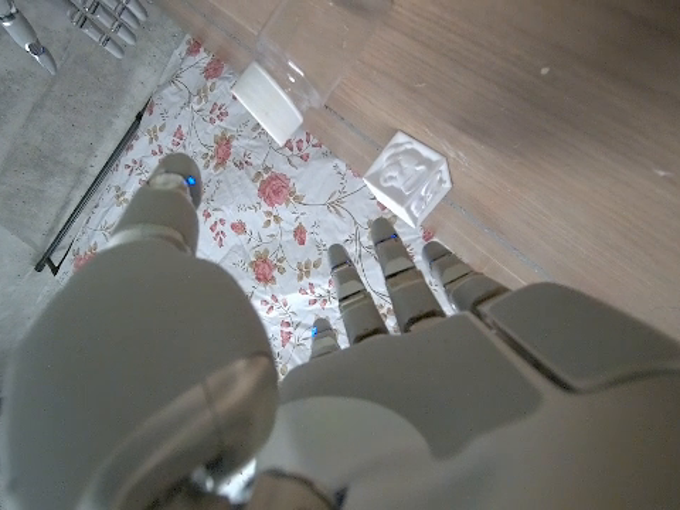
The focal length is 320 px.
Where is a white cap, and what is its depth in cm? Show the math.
Location: (259, 92)
Opposite edges: (253, 116), (282, 89)
Apparent size = sqrt((282 - 253)^2 + (116 - 89)^2) = 40 px
Actual size: about 1.8 cm
Distance = focal length * actual size / apparent size = 320 * 1.8 / 40 = 14.4 cm
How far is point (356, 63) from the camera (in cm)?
24.3
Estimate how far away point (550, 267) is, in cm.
29.2
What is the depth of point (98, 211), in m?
0.965
